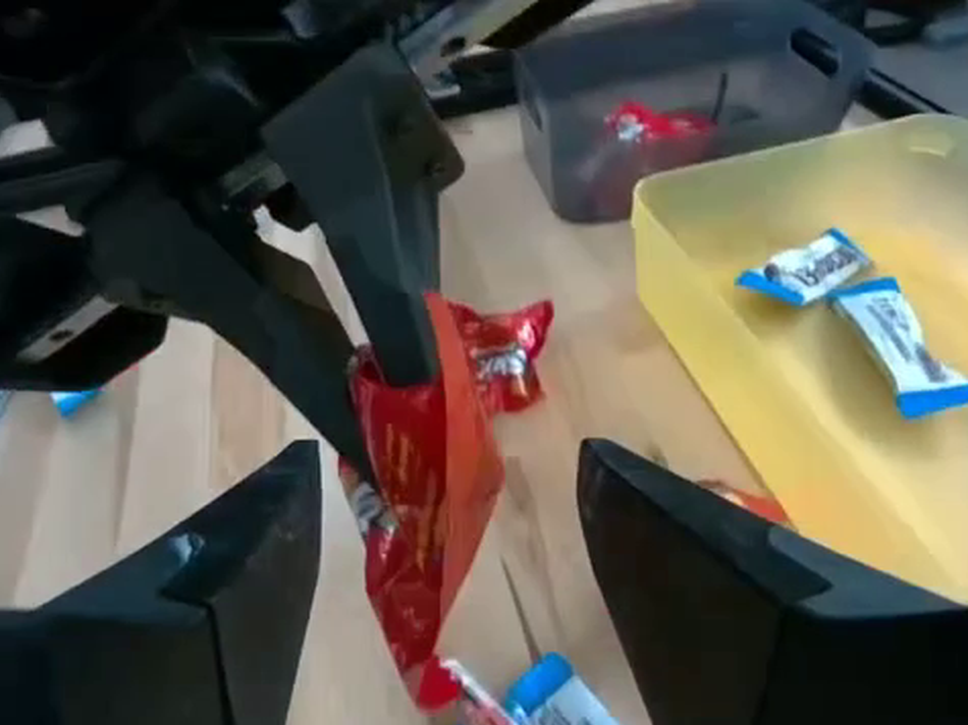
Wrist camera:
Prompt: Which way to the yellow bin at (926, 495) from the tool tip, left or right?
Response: right

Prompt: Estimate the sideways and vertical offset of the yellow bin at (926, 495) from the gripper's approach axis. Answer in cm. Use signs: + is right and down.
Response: 21.1, 9.5

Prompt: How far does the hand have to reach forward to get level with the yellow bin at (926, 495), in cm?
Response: 14.5

